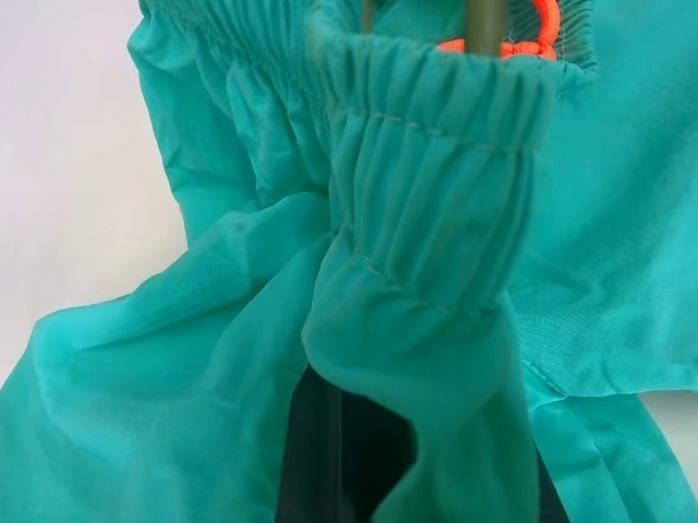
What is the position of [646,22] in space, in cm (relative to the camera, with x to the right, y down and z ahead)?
(8.5, -6.9, 12.1)

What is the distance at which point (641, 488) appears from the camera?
0.421 feet

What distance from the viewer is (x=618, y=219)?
0.393 feet

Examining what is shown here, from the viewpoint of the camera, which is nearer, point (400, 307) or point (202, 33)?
point (400, 307)

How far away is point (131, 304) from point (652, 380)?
148mm

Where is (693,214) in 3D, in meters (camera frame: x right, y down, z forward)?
(0.093, -0.013, 0.115)

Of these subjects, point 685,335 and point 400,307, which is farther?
point 685,335

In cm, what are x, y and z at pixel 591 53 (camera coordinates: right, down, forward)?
(6.7, -5.8, 11.7)

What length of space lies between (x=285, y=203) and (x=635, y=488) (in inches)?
5.27

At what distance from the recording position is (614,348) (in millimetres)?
124

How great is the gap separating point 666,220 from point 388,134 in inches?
3.89

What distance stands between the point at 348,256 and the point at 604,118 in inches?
3.86

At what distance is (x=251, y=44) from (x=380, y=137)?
0.145 feet

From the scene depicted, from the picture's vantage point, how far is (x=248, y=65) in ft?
0.302

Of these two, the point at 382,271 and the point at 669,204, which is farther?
the point at 669,204

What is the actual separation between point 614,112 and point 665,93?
14mm

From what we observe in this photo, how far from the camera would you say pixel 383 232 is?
6.3 centimetres

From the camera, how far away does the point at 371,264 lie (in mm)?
65

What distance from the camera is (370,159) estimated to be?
62mm

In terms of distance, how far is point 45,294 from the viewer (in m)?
0.177

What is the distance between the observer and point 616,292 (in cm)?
12.1
